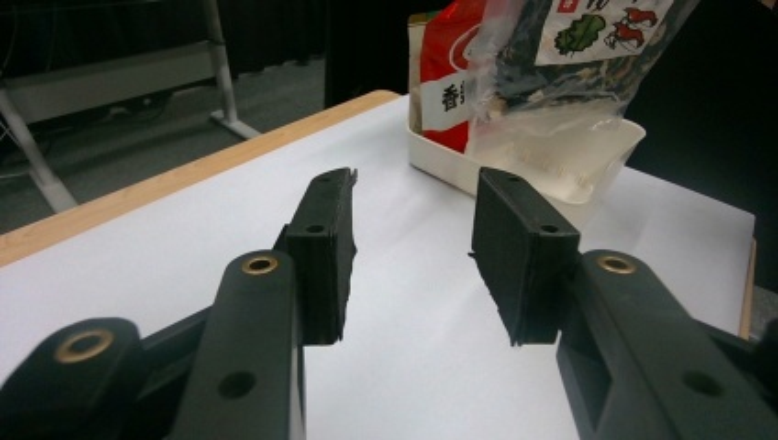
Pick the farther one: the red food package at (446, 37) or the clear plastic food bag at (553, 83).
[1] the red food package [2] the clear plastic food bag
[1]
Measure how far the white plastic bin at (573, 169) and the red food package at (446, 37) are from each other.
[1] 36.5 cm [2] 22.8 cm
[2]
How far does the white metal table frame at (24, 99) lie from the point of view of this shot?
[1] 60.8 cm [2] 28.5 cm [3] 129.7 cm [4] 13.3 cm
[3]
